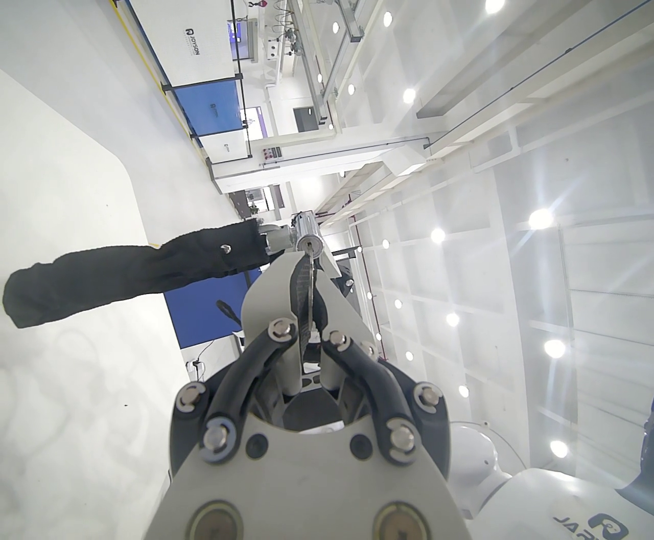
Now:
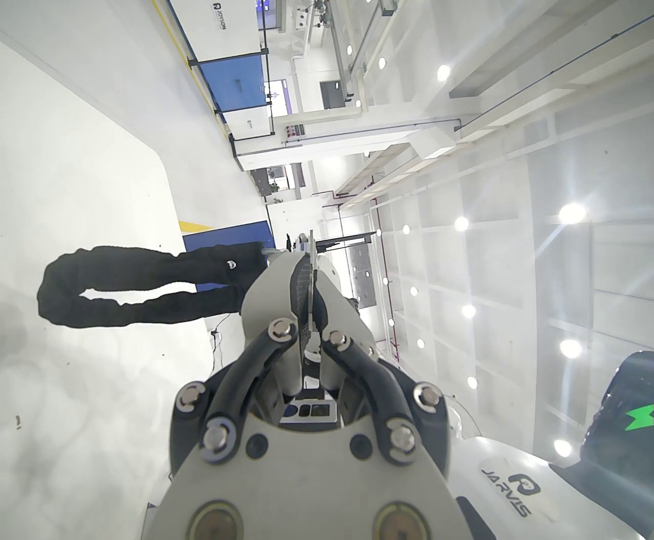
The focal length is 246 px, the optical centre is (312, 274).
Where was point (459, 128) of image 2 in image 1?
[428, 145]
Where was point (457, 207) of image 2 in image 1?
[432, 220]
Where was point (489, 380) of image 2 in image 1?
[479, 387]
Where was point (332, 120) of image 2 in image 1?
[307, 142]
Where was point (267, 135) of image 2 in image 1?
[244, 158]
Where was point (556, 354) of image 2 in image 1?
[541, 355]
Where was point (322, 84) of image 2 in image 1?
[295, 110]
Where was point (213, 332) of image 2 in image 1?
[195, 362]
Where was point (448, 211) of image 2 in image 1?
[424, 224]
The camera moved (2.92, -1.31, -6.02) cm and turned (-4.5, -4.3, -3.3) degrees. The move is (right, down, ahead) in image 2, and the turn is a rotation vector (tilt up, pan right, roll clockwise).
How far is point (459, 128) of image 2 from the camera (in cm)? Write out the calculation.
Match in image 1: (428, 145)
Lens distortion: too large to triangulate
Depth by eye: about 330.8 cm
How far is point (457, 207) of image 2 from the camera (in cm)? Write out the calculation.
Match in image 1: (432, 220)
Lens distortion: small
Without the rotation = (432, 220) rotated by (4.5, 4.3, 3.3) degrees = (462, 205)
Disparity in x = 462 - 457 = 5 px, too small to triangulate
Depth by eye: about 375.9 cm
